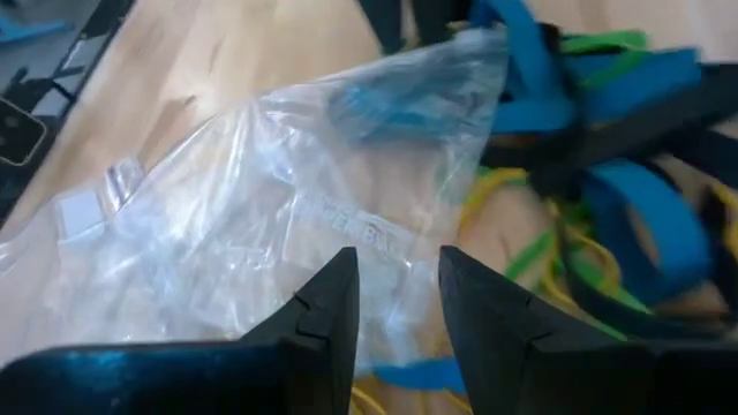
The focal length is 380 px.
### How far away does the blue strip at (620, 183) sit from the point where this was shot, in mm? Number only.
135

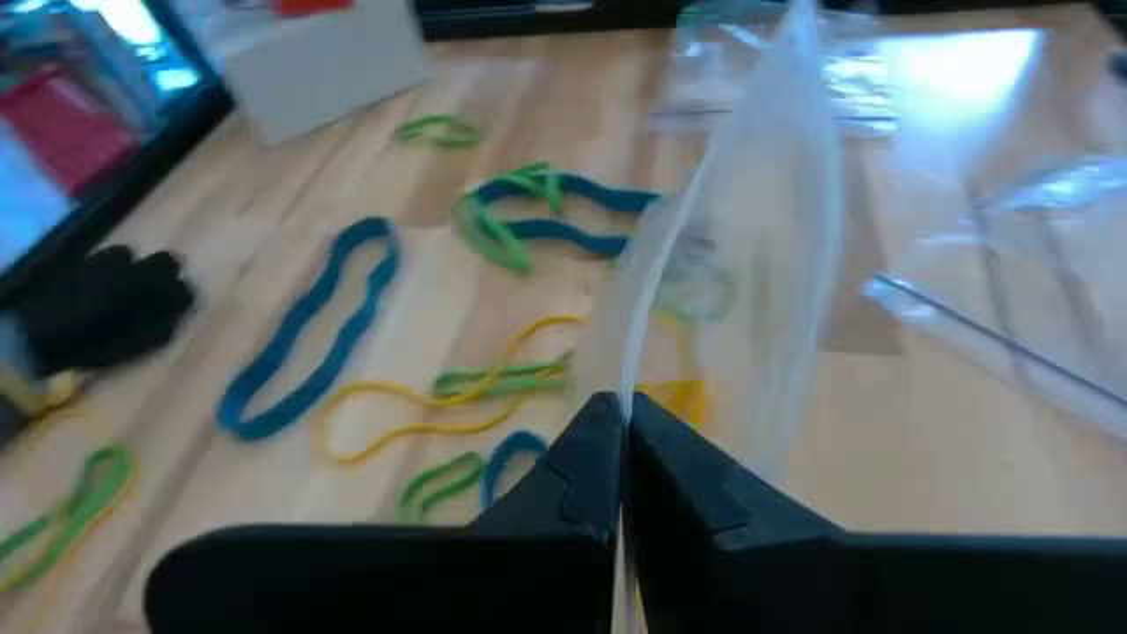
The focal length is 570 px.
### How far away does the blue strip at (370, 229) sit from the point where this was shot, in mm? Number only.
378

